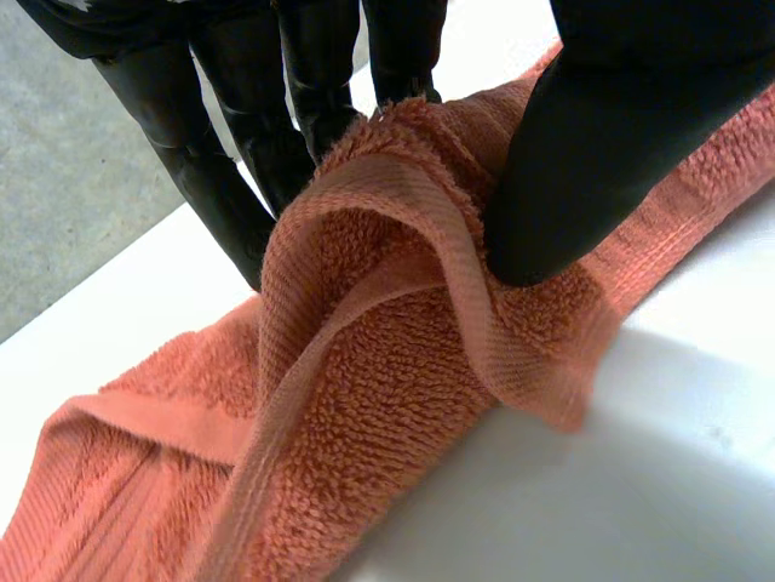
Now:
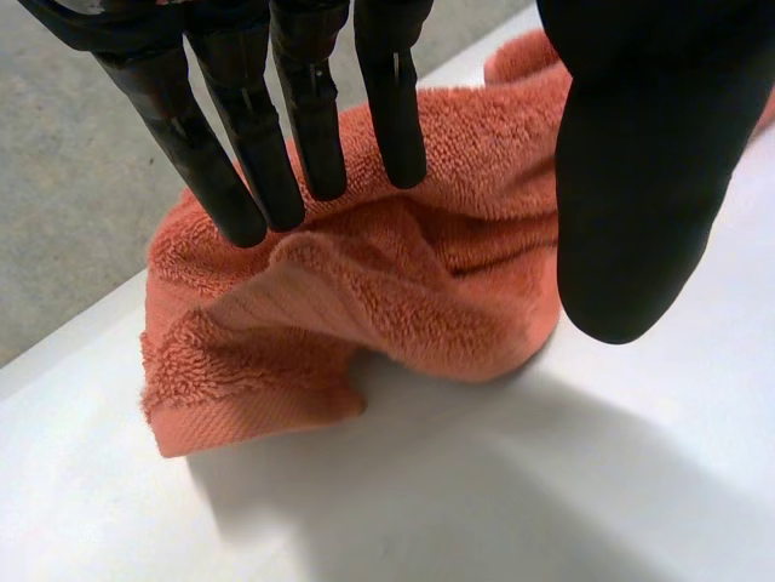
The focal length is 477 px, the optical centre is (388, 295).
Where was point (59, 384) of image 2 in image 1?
out of view
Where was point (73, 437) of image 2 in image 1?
out of view
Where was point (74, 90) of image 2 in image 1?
out of view
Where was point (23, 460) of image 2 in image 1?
out of view
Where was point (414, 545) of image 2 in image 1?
out of view
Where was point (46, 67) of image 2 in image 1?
out of view
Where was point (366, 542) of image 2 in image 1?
out of view
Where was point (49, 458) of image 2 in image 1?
out of view
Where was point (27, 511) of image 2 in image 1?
out of view
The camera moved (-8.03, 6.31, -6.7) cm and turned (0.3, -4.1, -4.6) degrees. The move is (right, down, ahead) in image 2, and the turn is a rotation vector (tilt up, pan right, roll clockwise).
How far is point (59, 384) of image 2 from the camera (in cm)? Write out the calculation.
Same point in image 1: out of view, so can't triangulate
Estimated depth ≈ 43.5 cm
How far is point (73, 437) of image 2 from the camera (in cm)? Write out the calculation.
Same point in image 1: out of view, so can't triangulate
Estimated depth ≈ 34.5 cm
